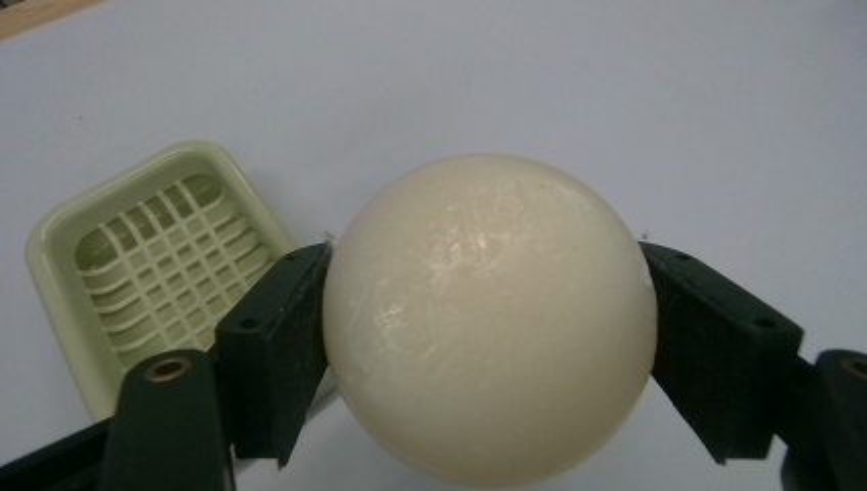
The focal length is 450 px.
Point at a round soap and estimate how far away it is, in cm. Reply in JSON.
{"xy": [489, 311], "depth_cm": 7.3}
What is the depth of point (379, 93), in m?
0.246
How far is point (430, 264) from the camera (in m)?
0.076
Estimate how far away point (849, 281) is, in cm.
19.6
